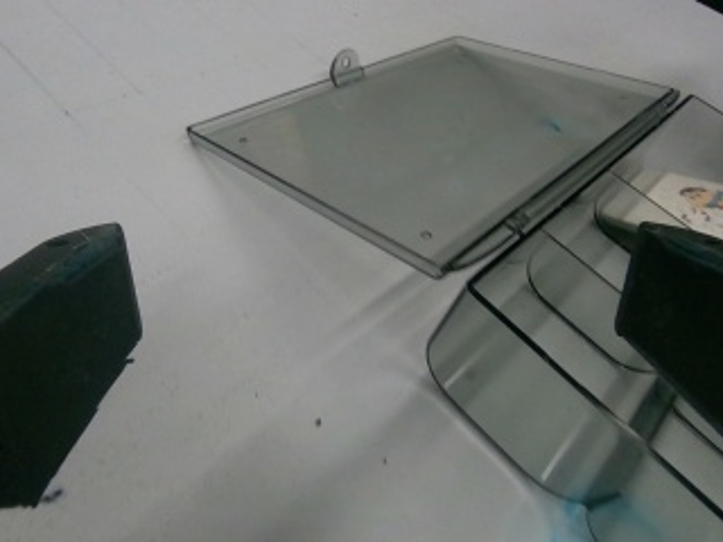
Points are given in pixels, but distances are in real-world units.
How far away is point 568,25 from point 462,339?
0.319 meters

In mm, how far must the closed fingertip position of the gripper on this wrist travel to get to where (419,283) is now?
74

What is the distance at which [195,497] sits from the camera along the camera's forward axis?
0.121m

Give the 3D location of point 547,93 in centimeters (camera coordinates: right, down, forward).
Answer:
(10.8, -10.3, 28.5)

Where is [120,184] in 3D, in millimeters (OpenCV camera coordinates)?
(-86, -31, 173)

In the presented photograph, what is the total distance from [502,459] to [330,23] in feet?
0.789

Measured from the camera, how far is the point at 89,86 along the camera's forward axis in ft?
0.652

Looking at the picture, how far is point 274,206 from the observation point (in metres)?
0.184

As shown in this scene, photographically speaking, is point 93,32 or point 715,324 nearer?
point 715,324

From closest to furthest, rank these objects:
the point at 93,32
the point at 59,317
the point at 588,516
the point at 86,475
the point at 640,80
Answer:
the point at 59,317
the point at 86,475
the point at 588,516
the point at 93,32
the point at 640,80

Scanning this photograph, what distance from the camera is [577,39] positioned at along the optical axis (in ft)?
1.127

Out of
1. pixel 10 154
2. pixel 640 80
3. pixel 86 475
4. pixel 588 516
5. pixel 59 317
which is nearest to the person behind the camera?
pixel 59 317

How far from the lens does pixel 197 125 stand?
200mm

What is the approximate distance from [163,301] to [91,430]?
0.042 meters

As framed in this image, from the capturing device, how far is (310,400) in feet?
0.469

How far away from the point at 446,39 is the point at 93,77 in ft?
0.644

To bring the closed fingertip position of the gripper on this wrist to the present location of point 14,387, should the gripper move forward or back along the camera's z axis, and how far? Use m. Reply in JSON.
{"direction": "back", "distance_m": 0.052}

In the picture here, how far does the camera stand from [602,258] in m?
0.211

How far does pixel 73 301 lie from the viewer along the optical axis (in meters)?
0.066

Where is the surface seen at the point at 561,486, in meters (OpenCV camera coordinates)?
(0.057, 0.062, 0.140)

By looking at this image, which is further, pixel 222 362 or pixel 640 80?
pixel 640 80

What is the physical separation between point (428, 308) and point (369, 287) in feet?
0.072

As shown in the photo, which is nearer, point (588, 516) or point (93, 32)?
point (588, 516)

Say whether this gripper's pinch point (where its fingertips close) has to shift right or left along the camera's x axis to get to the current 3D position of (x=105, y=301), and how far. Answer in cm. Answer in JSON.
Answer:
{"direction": "left", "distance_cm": 4.1}

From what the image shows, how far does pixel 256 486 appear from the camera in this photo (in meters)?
0.126

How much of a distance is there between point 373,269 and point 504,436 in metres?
0.070

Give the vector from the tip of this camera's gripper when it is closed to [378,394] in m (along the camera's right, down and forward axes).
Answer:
(0.002, 0.042, 0.042)
